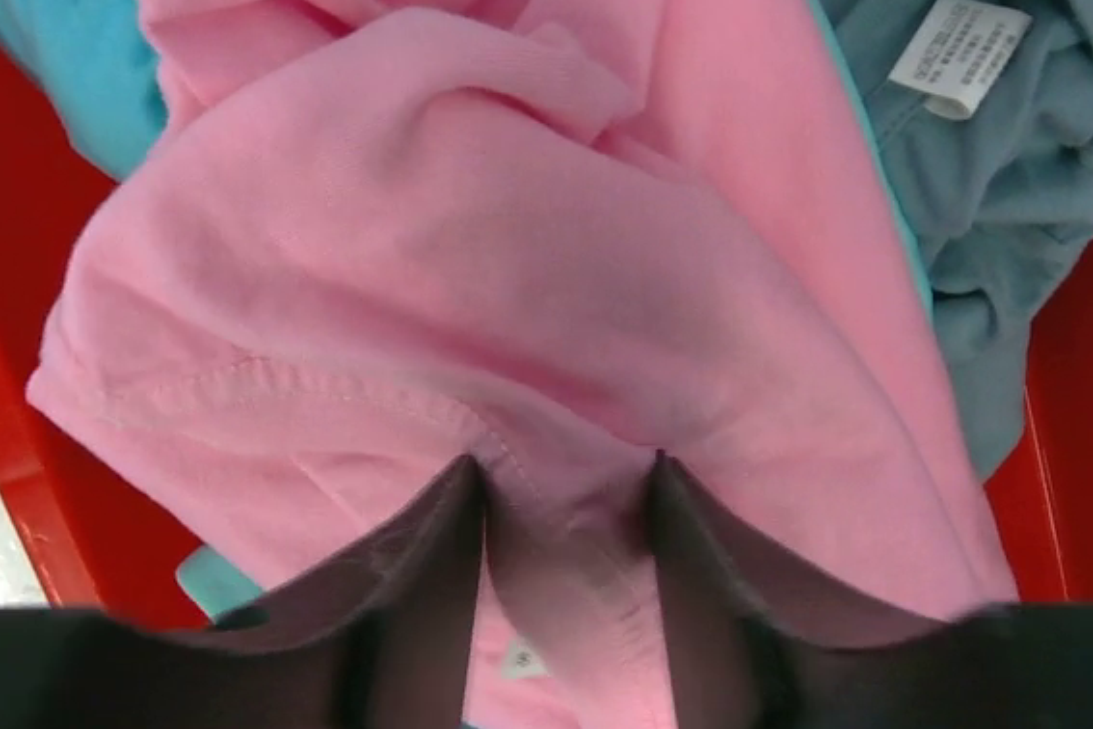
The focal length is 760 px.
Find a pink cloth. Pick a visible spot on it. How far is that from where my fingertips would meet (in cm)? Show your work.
Where the fingertips would meet: at (565, 477), depth ≈ 14.9 cm
Pink cloth: at (507, 186), depth ≈ 12.1 cm
Forward = object depth - fingertip depth = 12.1 - 14.9 = -2.8 cm
Right of the fingertips ≈ -0.9 cm
Down from the fingertips ≈ -5.1 cm
Total distance = √(forward² + right² + down²) = √((-2.8)² + (-0.9)² + (-5.1)²) = 5.9 cm
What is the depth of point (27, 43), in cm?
17.1
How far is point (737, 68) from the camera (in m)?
0.15
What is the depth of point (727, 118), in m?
0.15
